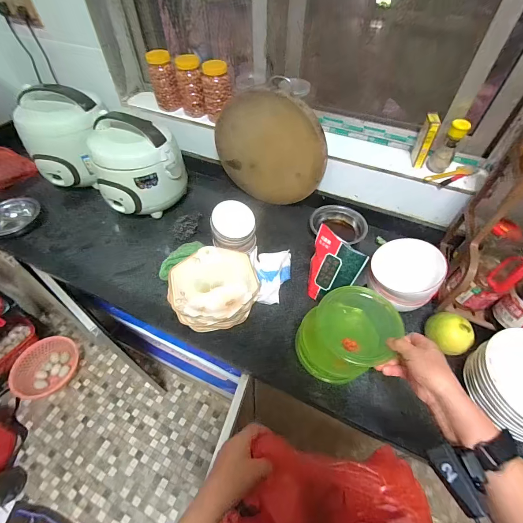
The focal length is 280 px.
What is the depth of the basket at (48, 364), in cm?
132.0
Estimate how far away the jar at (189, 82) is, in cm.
86.7
